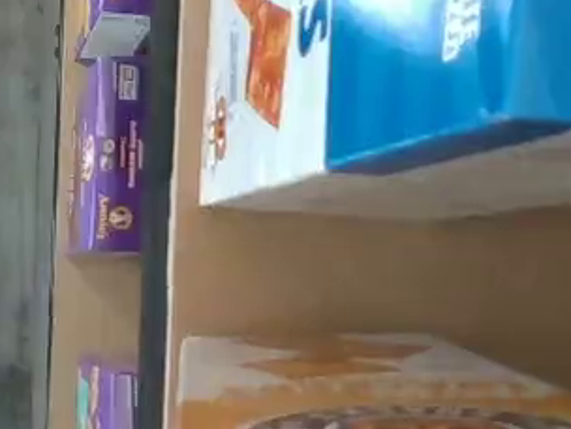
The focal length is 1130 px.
How far from the camera would you say point <541, 40> is? 14.2 cm
Checking: how far is point <119, 6> from my camera right now? 79.7 cm
distance camera point <220, 305> 34.5 cm
Compute the norm of the vector from point <541, 40> to point <429, 121>. 2.8 cm
Report the point-to-point distance between point <541, 21> and point <173, 303>. 21.5 cm
Which one is more distant from the lens: point <429, 121> or point <173, 303>? point <173, 303>
Which lies at the greater depth: point <541, 21> or point <62, 245>? point <62, 245>
